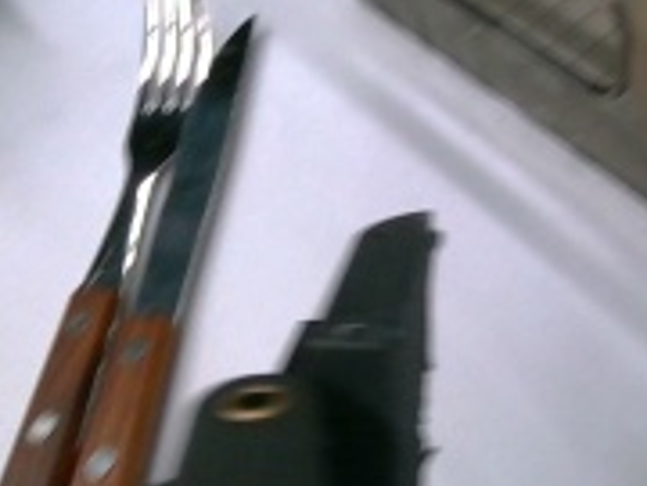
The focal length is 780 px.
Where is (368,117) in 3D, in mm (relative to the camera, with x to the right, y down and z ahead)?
(14, -37, 232)

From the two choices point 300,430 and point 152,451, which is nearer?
point 300,430

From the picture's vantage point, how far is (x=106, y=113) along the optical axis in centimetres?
26.2

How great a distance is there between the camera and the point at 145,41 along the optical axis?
27.3 centimetres

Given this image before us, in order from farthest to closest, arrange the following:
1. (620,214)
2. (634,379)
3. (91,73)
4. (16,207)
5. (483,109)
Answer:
(91,73) > (16,207) > (483,109) > (620,214) > (634,379)

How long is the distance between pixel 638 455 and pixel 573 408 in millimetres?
17

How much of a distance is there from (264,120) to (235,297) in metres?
0.06

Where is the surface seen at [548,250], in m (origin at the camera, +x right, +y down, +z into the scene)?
(0.057, 0.002, 0.192)

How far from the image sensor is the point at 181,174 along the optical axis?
23.1cm

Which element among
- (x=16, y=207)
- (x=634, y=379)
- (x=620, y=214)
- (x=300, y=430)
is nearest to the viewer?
(x=300, y=430)

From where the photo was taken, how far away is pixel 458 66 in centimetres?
23.2

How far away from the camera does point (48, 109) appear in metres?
0.27

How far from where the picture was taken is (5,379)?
0.716 feet

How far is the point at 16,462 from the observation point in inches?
7.58

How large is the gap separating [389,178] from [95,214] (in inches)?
3.39

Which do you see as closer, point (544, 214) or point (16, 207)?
point (544, 214)

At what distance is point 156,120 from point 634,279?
0.492ft

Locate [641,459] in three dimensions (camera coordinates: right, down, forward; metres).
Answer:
(0.068, 0.047, 0.160)

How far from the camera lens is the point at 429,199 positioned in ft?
0.69

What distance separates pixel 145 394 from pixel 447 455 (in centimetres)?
7.1

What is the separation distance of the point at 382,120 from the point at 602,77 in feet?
0.24

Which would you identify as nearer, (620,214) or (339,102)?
(620,214)

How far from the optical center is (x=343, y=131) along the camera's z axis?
231 mm
